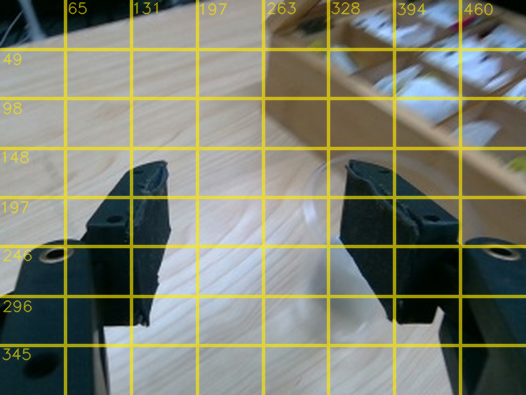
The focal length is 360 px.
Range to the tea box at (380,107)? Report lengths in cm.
24.1
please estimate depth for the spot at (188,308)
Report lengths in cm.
21.1
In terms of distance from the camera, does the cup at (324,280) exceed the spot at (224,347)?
Yes.
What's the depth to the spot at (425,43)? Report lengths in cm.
32.9
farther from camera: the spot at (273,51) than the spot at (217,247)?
Yes.
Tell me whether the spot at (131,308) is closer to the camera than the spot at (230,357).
Yes.
